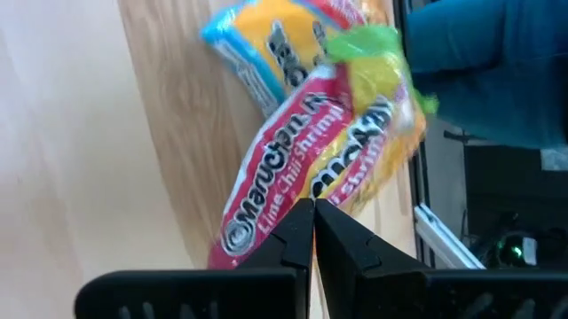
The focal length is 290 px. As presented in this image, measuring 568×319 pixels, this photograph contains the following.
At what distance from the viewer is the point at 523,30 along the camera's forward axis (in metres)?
0.555

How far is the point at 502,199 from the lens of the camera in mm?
1670

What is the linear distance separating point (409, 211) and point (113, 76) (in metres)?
0.282

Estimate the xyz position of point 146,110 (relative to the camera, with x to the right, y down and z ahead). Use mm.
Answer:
(-69, -25, 141)

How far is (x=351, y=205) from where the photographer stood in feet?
0.420

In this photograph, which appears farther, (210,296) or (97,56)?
(97,56)

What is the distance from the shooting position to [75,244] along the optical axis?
4.95 inches

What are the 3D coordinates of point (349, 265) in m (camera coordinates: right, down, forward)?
(0.014, 0.024, 0.066)

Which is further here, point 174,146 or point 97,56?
point 174,146

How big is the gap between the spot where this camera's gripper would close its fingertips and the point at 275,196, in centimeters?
2.1

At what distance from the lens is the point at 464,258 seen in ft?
0.909

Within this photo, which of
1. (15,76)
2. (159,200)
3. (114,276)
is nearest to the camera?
(114,276)

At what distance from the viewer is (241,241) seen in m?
0.125

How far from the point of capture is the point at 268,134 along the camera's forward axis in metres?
0.132

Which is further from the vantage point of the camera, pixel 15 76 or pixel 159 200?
pixel 159 200

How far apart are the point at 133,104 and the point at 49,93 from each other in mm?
32

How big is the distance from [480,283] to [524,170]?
76.69 inches

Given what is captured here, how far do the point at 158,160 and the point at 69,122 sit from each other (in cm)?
4.0

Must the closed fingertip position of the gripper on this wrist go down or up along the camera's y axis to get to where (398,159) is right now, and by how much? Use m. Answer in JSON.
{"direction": "up", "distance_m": 0.020}

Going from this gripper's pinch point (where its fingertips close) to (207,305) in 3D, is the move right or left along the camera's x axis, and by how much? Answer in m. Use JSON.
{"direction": "left", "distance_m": 0.020}

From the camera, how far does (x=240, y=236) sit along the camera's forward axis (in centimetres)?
12.6

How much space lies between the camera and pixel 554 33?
0.516 metres

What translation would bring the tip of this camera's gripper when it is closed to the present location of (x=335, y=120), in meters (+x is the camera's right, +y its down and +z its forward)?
(0.011, -0.037, 0.016)

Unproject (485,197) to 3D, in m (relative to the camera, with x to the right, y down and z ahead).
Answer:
(1.218, 0.216, 1.742)

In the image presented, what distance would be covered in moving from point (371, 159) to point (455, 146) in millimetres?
1867

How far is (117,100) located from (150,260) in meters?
0.081

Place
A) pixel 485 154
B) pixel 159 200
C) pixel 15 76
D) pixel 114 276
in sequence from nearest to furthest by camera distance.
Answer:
pixel 114 276
pixel 15 76
pixel 159 200
pixel 485 154
